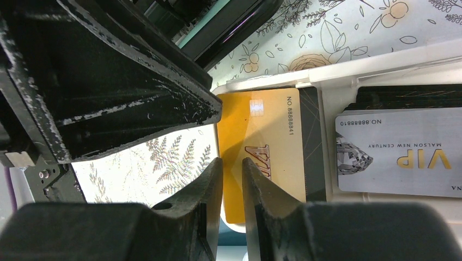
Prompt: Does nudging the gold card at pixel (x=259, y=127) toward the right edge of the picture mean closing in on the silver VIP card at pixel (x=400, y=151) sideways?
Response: Yes

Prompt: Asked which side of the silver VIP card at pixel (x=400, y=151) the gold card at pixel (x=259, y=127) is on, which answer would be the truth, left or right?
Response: Left

